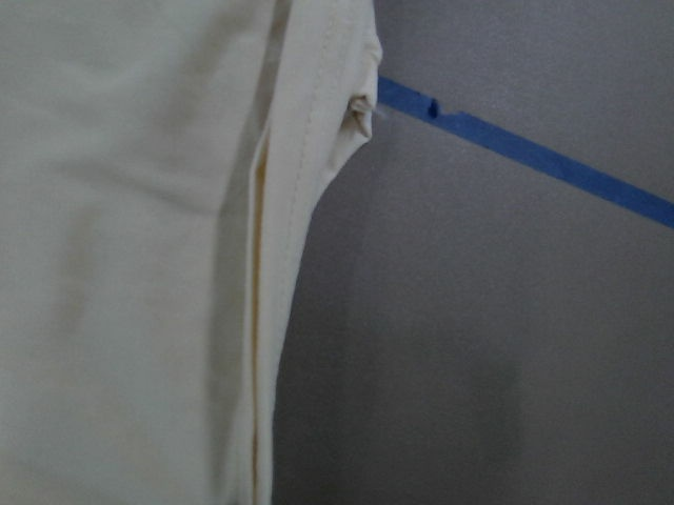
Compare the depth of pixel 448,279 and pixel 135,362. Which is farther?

pixel 448,279

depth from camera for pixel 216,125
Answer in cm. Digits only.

16.0

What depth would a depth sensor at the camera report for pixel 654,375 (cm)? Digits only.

18.2

